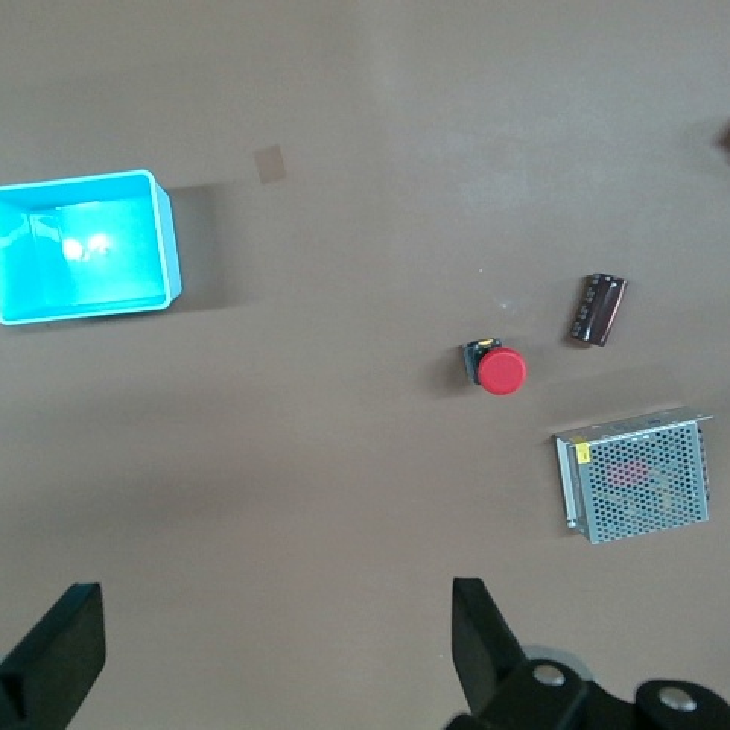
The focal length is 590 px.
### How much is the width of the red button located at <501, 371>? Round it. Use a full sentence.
To grasp the red button located at <501, 371>, the gripper must open about 4 cm.

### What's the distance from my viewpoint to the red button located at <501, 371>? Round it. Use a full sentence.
From the viewpoint of this photo, the red button located at <501, 371> is 47 cm away.

